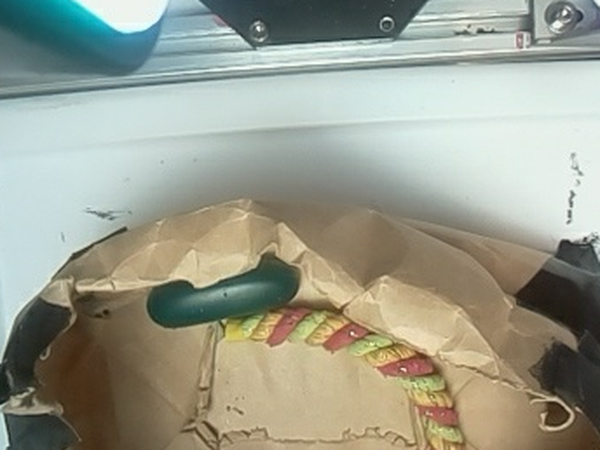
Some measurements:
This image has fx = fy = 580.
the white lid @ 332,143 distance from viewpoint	28.3 cm
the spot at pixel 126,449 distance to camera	31.3 cm
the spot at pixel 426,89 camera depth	27.3 cm
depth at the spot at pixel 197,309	28.2 cm
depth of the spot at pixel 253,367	30.4 cm
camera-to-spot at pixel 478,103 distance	27.0 cm
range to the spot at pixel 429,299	18.1 cm
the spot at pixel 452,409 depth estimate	28.0 cm
